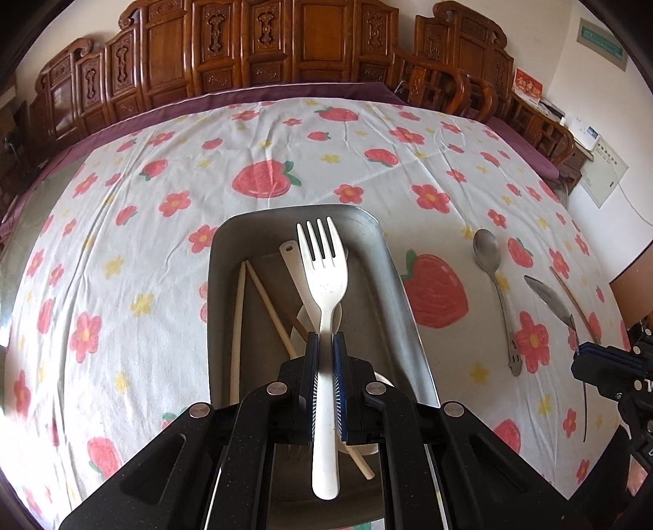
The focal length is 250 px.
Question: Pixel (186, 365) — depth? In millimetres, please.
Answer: About 165 mm

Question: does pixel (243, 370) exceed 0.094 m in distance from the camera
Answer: Yes

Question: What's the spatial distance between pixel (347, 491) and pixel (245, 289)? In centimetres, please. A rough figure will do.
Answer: About 18 cm

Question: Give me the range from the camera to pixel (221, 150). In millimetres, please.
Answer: About 318 mm

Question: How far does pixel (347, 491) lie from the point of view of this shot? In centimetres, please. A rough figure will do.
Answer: About 13 cm

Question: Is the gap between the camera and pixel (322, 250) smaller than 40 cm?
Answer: Yes

